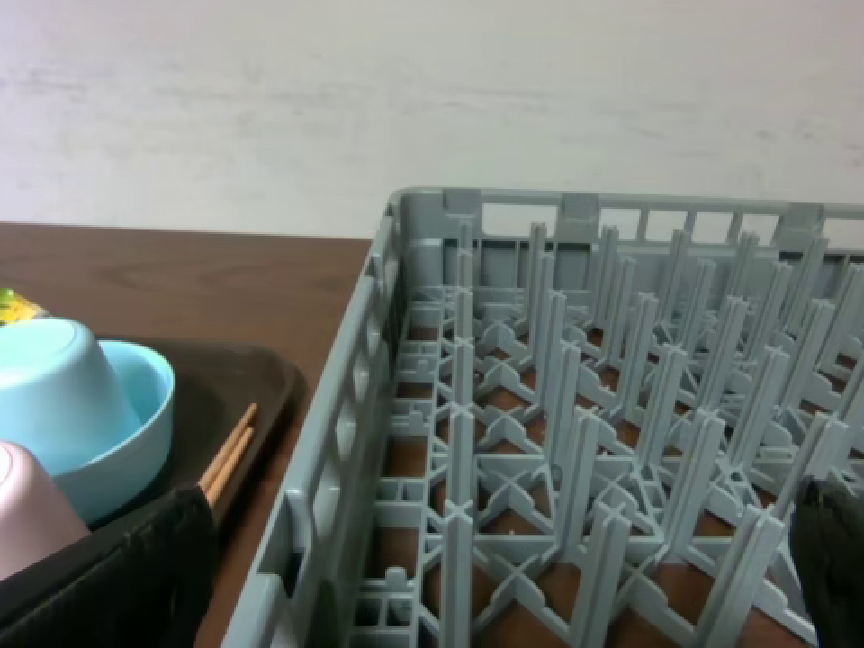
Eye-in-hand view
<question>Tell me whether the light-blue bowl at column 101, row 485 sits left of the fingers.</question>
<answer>Yes.</answer>
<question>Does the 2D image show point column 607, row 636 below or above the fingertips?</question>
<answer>Below.</answer>
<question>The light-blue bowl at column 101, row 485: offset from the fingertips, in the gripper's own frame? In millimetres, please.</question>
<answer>187 to the left, 116 down, 147 forward</answer>
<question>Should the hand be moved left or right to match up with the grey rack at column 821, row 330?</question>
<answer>right</answer>
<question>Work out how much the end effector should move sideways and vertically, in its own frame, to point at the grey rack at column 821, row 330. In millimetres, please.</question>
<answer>210 to the right, 88 down</answer>
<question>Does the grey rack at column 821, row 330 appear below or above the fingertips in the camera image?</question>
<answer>Above.</answer>
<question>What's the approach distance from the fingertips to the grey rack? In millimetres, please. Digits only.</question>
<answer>264</answer>
